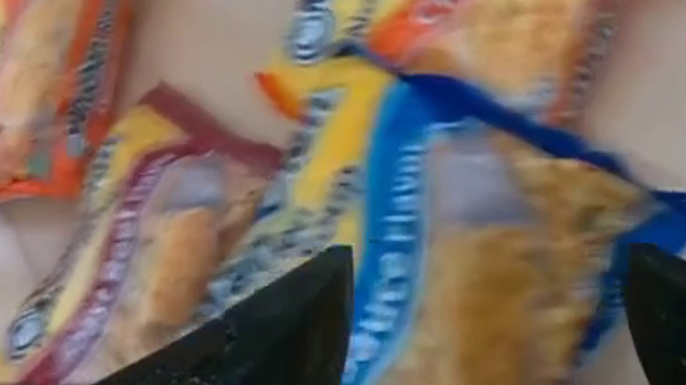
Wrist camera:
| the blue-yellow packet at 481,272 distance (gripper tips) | 1.8 cm |
